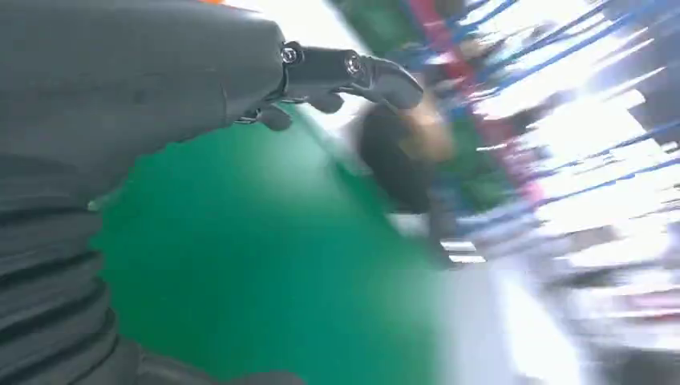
Tell me the distance from the camera to the point at (397, 223). Measure in millimetres. No need to be exact. Answer: 785 millimetres
Roughly how far is the point at (397, 223) from the point at (244, 356) in the actual scene? Measure in millimetres. No need to be exact. Answer: 490 millimetres
Quick sanity check: the point at (142, 326) more than 490 millimetres out from the camera? Return a boolean. Answer: false
is the point at (244, 356) closer than 900 millimetres to the camera
Return a boolean. Answer: true
